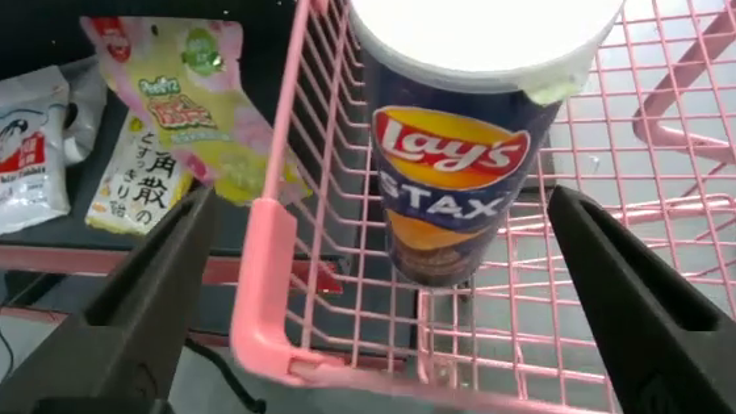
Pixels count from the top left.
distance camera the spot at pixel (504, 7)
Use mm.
106 millimeters.
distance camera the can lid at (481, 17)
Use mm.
106 millimeters.
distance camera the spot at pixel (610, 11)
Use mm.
101 millimeters.
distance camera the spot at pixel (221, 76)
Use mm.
310 millimeters.
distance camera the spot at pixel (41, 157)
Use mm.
533 millimeters.
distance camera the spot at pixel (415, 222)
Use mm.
193 millimeters.
